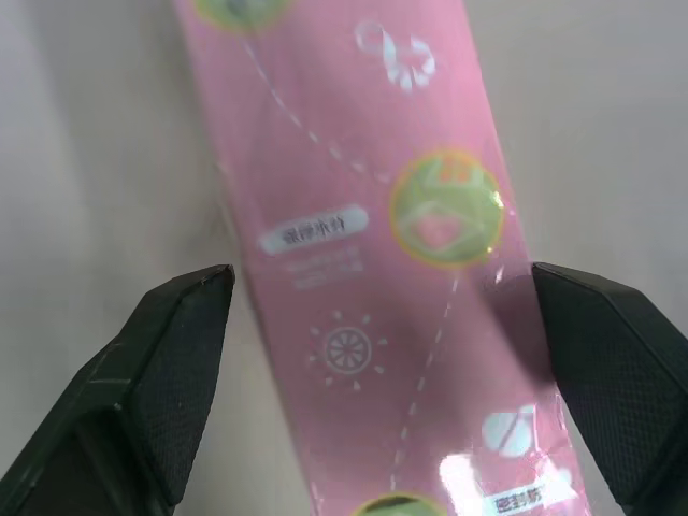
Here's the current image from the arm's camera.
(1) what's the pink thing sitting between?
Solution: two black gripper fingers
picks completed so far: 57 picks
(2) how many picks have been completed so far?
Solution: 57 picks have been completed so far.
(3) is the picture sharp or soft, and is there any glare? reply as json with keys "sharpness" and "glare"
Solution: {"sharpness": "soft", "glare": true}
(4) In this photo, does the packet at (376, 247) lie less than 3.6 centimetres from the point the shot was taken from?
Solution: nope
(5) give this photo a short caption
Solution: pink package between gripper fingers
